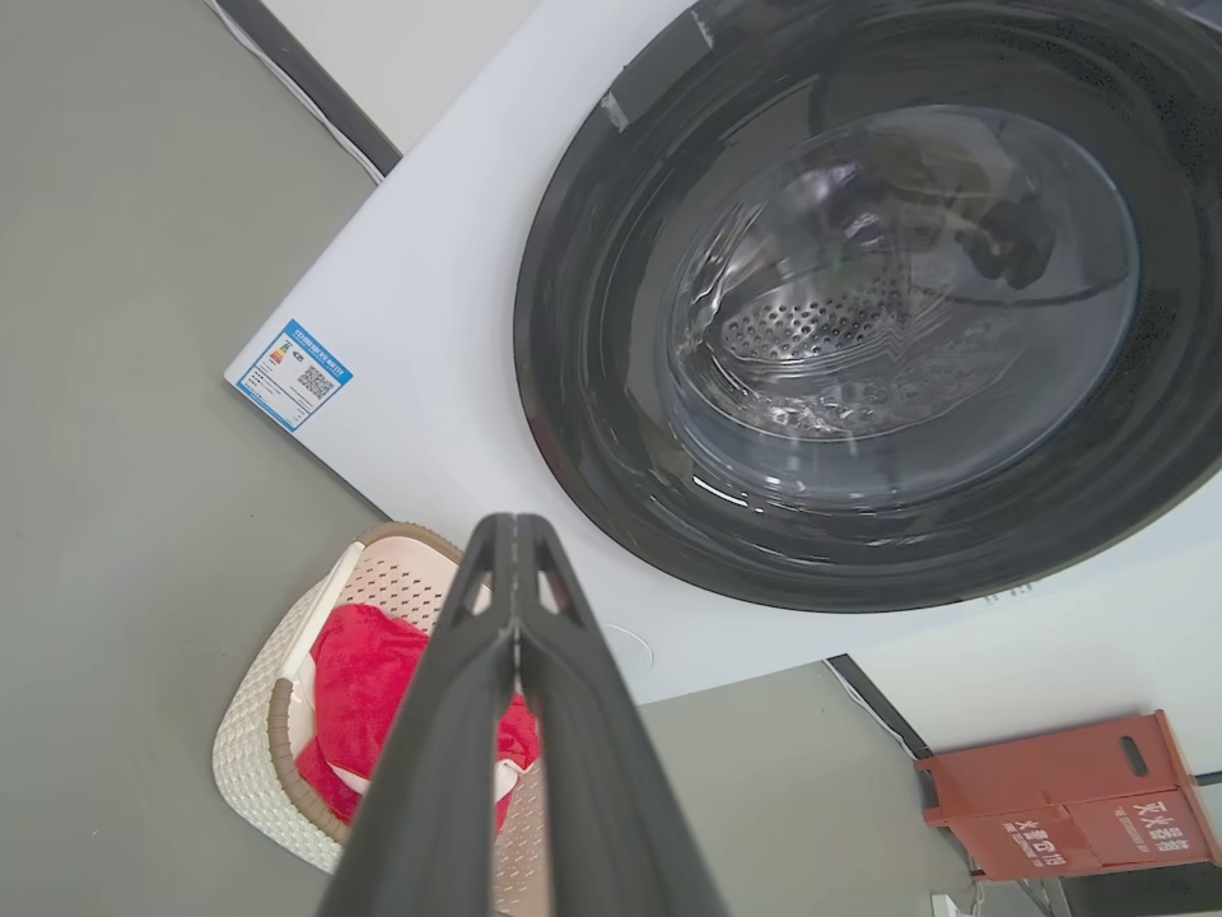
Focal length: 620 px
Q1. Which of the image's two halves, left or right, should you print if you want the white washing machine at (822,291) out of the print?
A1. Left

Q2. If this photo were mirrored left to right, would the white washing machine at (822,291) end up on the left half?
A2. Yes

